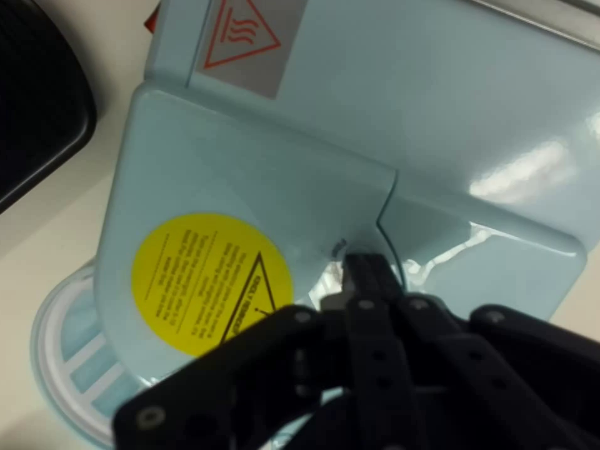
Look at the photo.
Tell me if the spot at (x=27, y=362) is nearer to the camera than 30 cm. No
What's the distance to the spot at (x=591, y=120) from the camera position, in centimeters? Around 15.9 cm
Depth to the spot at (x=143, y=364), please. Answer in centimeters. Around 19.0 cm
